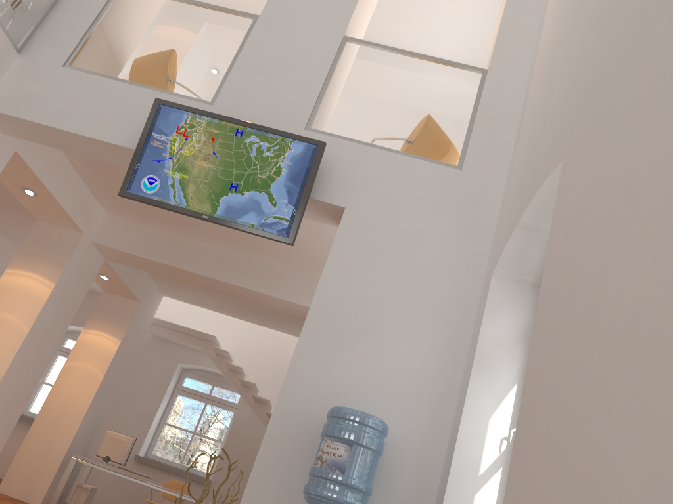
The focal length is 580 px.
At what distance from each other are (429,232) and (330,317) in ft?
3.24

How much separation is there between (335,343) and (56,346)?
4.48 m

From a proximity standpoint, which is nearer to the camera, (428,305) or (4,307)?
(428,305)

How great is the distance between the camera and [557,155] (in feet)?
9.26

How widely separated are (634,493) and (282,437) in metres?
2.79

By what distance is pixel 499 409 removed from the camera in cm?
346

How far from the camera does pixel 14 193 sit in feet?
20.9

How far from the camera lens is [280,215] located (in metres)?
4.26

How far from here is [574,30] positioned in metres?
3.38

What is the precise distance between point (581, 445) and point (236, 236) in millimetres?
5413

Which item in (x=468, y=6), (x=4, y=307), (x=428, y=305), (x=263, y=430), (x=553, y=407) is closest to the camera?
(x=553, y=407)

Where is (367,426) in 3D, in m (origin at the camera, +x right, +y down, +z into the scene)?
(0.17, 0.99, 3.30)

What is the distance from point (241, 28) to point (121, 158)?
1.60 metres

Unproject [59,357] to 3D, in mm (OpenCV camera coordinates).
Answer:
(-5250, 1999, 11045)

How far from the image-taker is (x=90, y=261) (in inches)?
280

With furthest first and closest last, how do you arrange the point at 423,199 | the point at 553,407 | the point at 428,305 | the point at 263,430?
the point at 263,430
the point at 423,199
the point at 428,305
the point at 553,407

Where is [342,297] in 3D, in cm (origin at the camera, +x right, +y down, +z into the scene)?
(4, 32, 410)

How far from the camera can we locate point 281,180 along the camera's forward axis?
432 cm

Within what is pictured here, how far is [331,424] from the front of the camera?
132 inches

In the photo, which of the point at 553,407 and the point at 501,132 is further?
the point at 501,132

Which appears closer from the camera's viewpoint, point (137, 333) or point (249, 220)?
point (249, 220)

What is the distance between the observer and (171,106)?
14.7ft

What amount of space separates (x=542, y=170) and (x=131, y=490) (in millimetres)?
8861
